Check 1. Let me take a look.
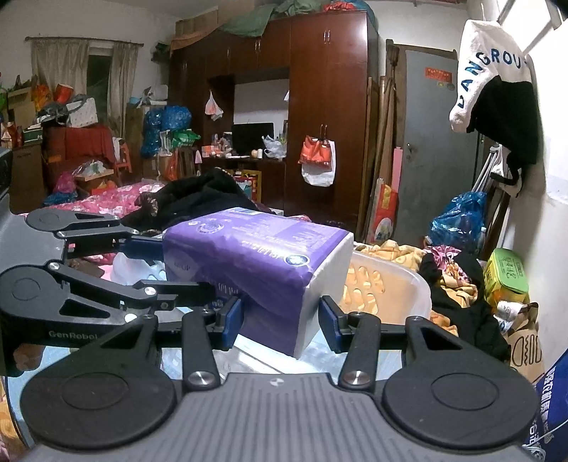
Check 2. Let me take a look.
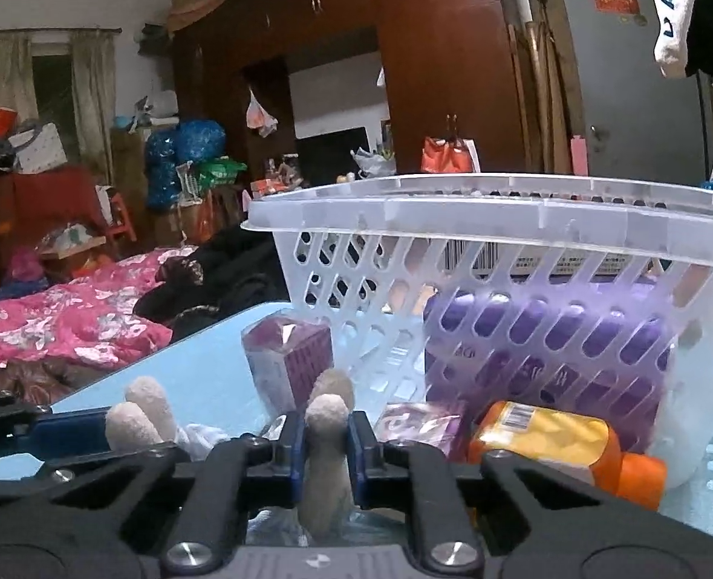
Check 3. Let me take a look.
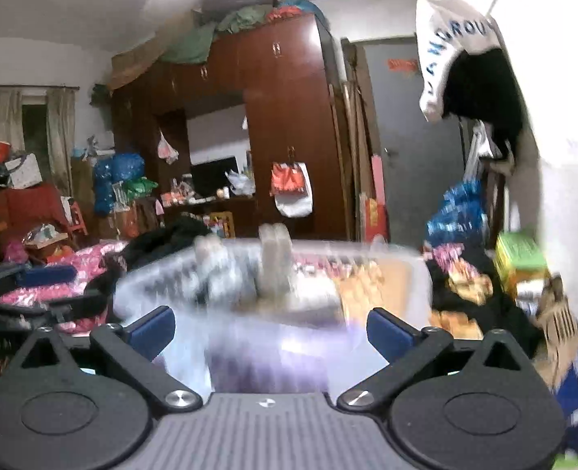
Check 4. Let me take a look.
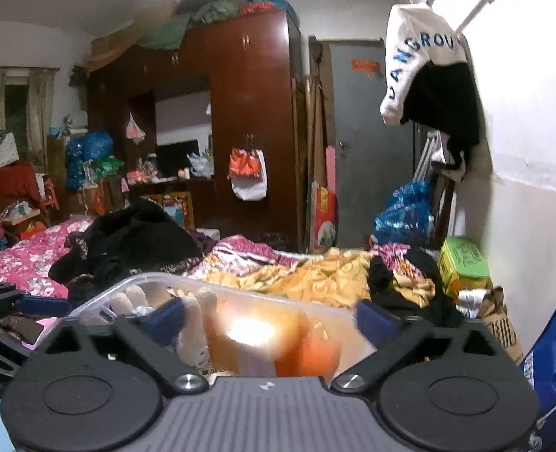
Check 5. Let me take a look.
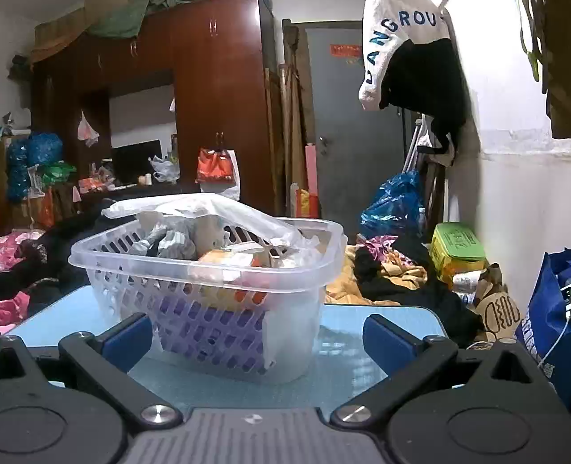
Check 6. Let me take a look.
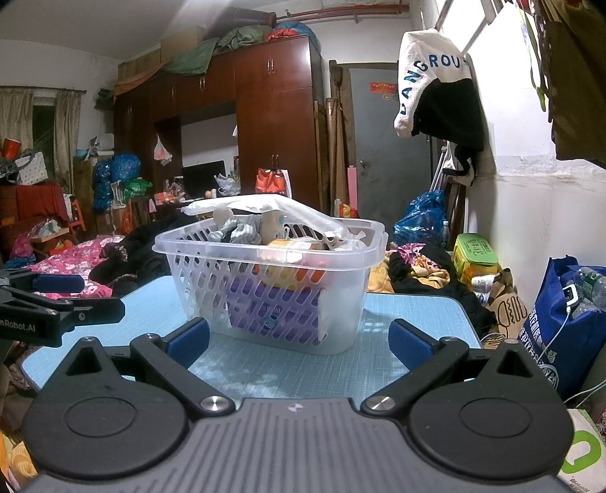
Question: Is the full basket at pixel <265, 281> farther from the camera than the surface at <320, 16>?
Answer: Nope.

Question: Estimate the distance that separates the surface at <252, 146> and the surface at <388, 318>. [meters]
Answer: About 2.51 m apart.

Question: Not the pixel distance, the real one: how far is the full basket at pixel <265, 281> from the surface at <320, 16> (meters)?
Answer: Roughly 3.39 m.

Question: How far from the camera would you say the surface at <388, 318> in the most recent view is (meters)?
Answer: The camera is 0.38 m from the surface at <388, 318> in the most recent view.

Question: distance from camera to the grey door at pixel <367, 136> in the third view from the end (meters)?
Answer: 2.37 m or so.

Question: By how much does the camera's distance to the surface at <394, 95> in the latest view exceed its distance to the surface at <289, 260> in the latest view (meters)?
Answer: About 2.08 m further away.

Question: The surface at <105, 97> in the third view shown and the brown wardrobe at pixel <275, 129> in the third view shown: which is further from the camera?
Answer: It's the surface at <105, 97> in the third view shown.

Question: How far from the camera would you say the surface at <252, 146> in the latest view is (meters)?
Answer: I'd estimate 2.56 m.

